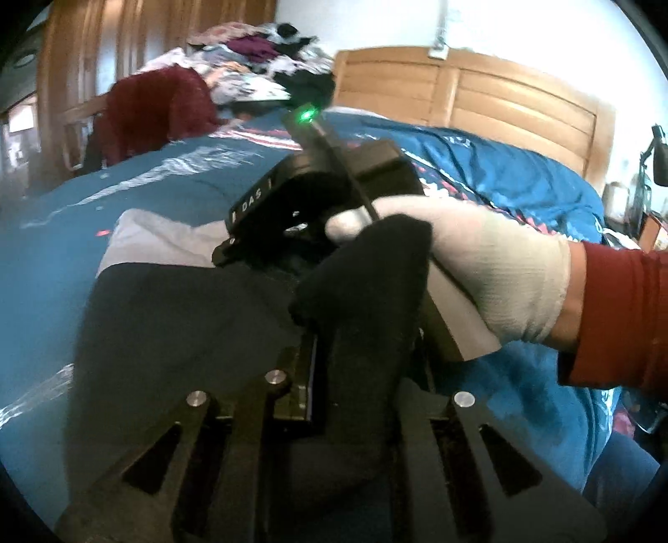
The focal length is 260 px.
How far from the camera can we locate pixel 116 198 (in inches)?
17.22

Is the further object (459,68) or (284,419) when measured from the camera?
(459,68)

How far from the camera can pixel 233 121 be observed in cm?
117.7

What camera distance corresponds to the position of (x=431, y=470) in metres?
0.042

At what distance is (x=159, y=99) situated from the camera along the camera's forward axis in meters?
0.866

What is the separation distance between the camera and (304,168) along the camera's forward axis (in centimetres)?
12.7

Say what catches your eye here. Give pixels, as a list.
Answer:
- dark jacket [175, 318]

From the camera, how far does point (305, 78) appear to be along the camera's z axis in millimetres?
1123

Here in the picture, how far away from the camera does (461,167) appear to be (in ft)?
1.745

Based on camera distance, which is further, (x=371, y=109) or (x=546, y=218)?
(x=371, y=109)

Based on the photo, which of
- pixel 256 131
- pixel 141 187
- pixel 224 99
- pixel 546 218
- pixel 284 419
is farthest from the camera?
pixel 224 99

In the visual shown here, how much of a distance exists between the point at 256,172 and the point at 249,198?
426 millimetres

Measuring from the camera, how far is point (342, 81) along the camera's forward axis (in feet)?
3.836

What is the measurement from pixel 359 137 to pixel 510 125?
0.597 metres

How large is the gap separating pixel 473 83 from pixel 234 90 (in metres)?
1.210

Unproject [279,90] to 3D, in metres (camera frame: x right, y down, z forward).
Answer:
(-0.274, -0.949, 1.120)

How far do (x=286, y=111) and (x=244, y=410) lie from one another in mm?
1387

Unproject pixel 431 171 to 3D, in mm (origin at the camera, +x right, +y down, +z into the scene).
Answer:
(241, -230, 552)
